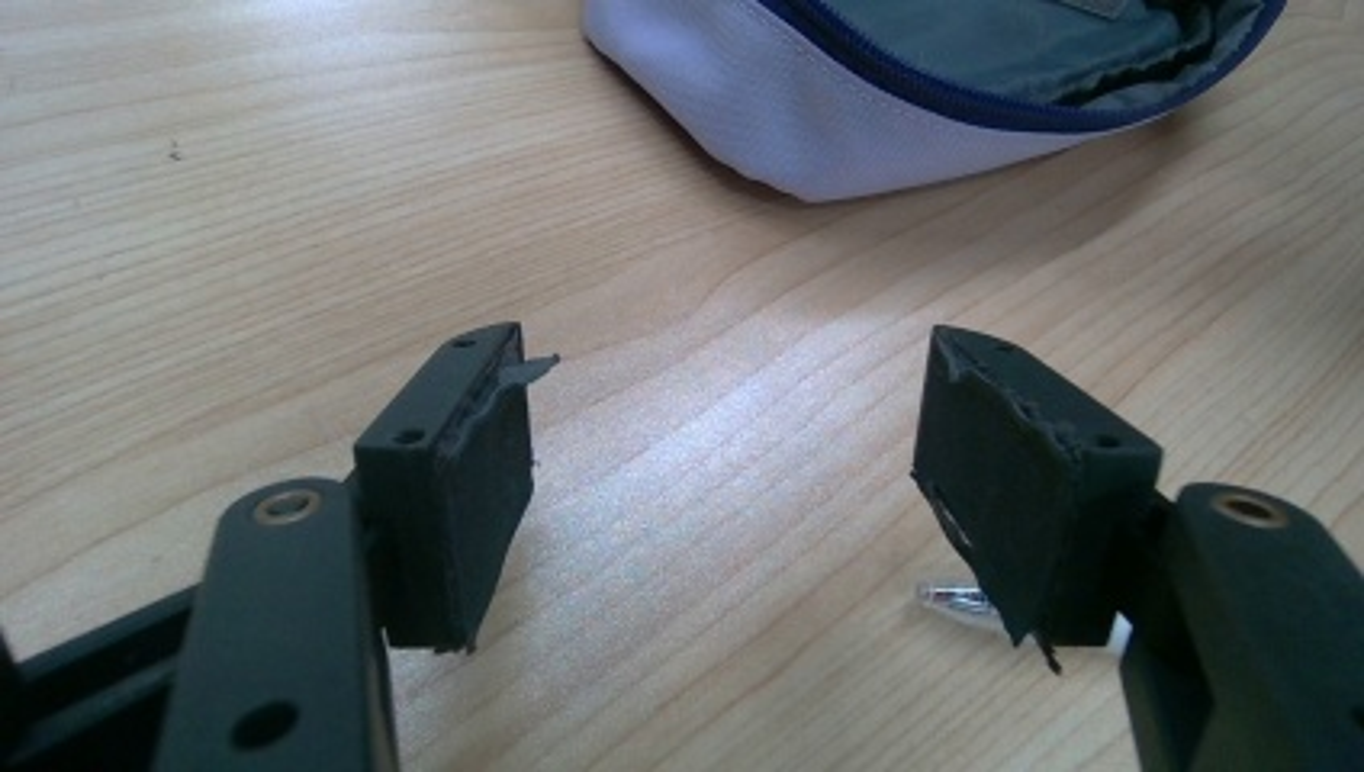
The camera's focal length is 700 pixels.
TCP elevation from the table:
26 millimeters.
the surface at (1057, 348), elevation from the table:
0 millimeters.
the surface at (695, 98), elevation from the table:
16 millimeters.
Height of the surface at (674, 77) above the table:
16 millimeters.
